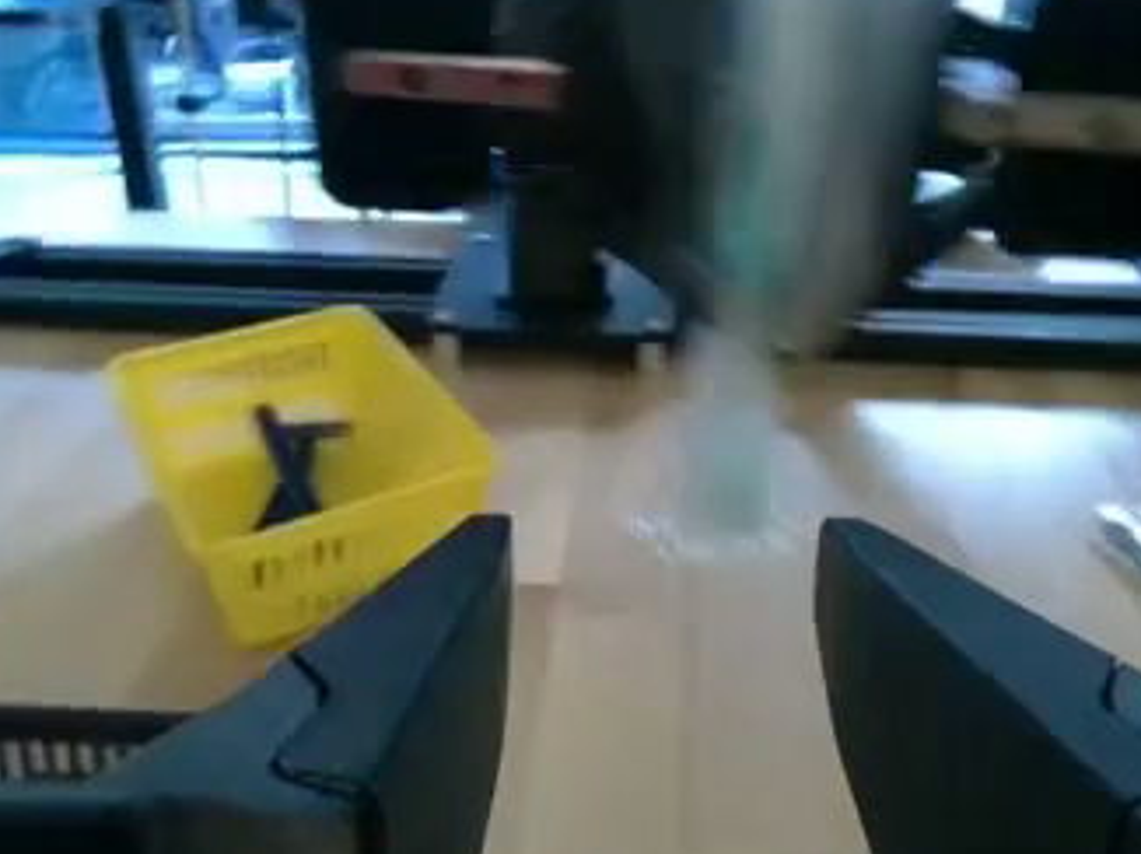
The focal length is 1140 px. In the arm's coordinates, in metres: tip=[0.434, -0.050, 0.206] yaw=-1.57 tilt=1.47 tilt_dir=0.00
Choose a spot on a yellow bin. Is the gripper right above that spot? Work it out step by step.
Yellow bin: pixel (323, 362)
Spot straight below the gripper: below the picture
Error right in the picture: about -0.116 m
Error up in the picture: about 0.373 m
Picture right, in the arm's axes = (cos(yaw), sin(yaw)) = (cos(-1.57), sin(-1.57)) = (0.001, -1.000)
Picture up, in the arm's axes = (-sin(yaw), cos(yaw)) = (1.000, 0.001)
Move = error right * picture right + error up * picture up = -0.116 * (0.001, -1.000) + 0.373 * (1.000, 0.001) = (0.373, 0.116) m
Target = tip + move = (0.434, -0.050) + (0.373, 0.116) = (0.807, 0.066) m
Distance to move = sqrt(0.373^2 + 0.116^2) = 0.391 m
Lined up (within 0.02 m)? 0.391 >= 0.02, so no
